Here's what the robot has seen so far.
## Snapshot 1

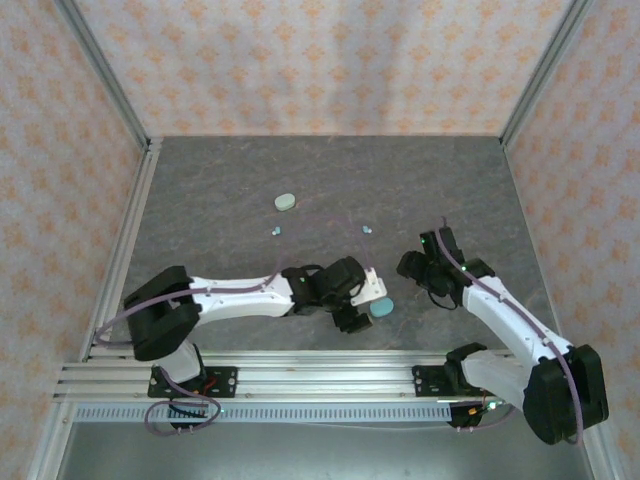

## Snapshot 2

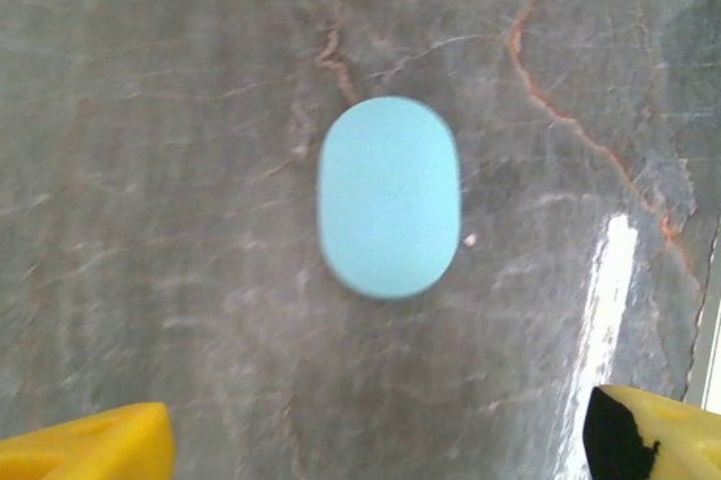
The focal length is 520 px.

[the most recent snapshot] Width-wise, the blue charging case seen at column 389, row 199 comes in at 0.041 m.
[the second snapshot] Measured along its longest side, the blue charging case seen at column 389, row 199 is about 0.059 m.
